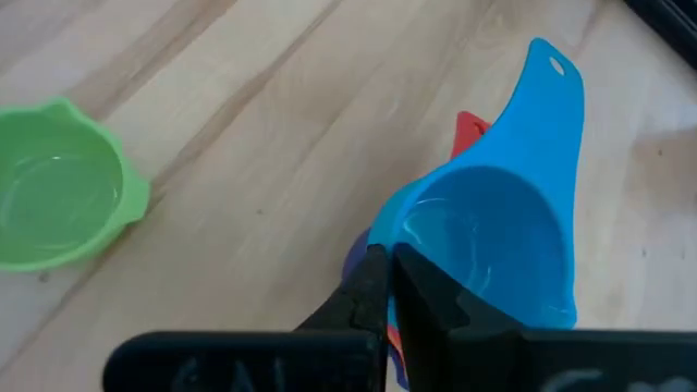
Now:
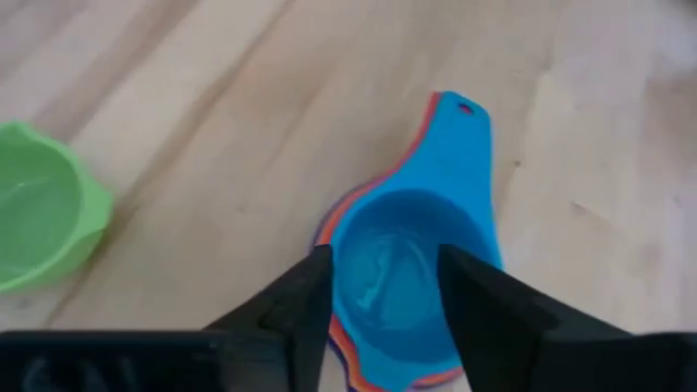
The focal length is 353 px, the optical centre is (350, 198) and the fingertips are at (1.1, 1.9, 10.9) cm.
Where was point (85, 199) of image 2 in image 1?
[124, 186]
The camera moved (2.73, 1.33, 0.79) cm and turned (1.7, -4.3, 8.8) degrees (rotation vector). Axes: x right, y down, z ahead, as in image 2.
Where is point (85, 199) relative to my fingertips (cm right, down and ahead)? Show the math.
Same point in image 1: (124, 186)
Lens distortion: small
With the camera's turn undone = (124, 186) rotated by (-1.7, 4.3, -8.8) degrees = (161, 228)
Disparity in x = 161 - 85 = 76 px
Pixels from centre = 161 - 350 = -189 px
Depth = (focal length * move right - pixels from centre * move ahead) / disparity = (353 * 2.73 - (-189) * 0.79) / 76 = (963.69 - (-149.31)) / 76 = 1113 / 76 = 14.6 cm
Right of the camera = (x - centre x) * depth / focal length = (85 - 350) * 14.6 / 353 = -11.0 cm
Down from the camera = (y - centre y) * depth / focal length = (199 - 198) * 14.6 / 353 = 0.0 cm
Offset = (right, down, depth) - fingertips = (-11.0, 0.0, 14.6) - (1.1, 1.9, 10.9) = (-12.1, -1.9, 3.7) cm
If I closed now, would that point be between the fingertips? no
